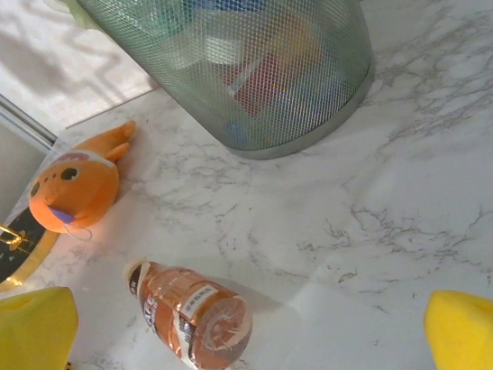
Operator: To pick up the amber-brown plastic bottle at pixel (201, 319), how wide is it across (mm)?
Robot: 59 millimeters
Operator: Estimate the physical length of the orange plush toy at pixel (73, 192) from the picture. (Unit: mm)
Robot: Looks like 172 millimeters.
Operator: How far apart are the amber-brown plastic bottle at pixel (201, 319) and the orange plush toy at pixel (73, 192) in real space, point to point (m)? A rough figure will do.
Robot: About 0.28 meters.
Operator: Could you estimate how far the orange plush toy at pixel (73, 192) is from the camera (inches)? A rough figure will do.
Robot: 17 inches, roughly.
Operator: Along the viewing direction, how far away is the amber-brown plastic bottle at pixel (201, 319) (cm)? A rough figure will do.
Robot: Roughly 24 centimeters.
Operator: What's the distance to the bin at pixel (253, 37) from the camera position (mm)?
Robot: 277 millimeters, roughly.
